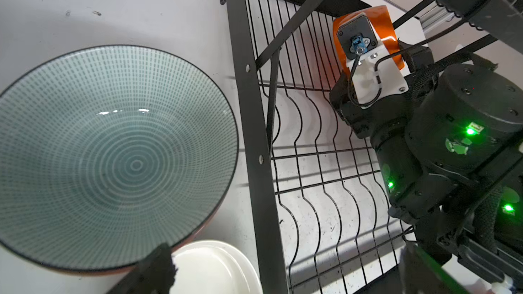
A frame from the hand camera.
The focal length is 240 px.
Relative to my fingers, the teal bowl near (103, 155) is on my left.
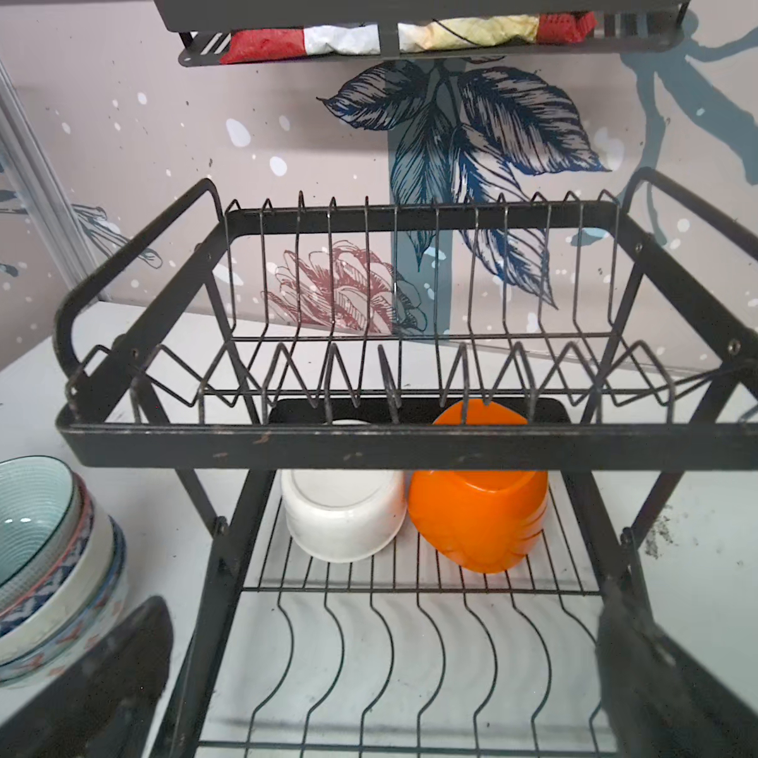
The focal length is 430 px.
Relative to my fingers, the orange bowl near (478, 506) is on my right.
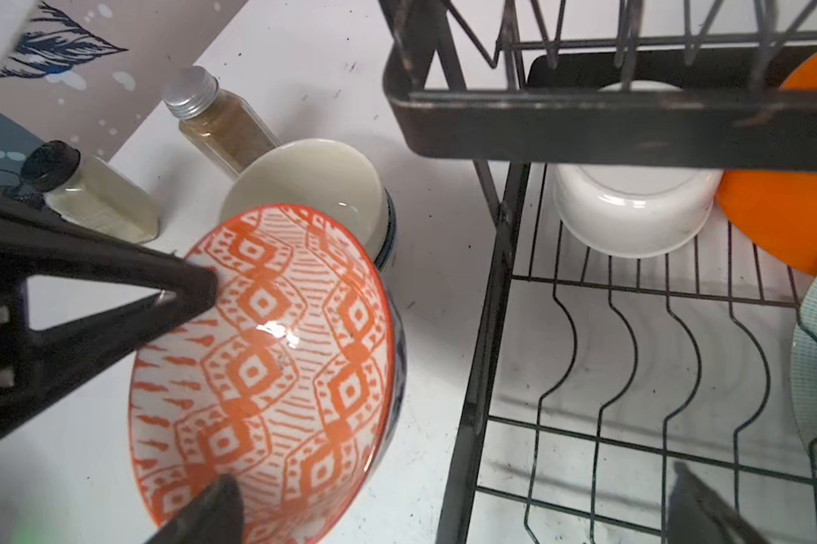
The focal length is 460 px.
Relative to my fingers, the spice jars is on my left.
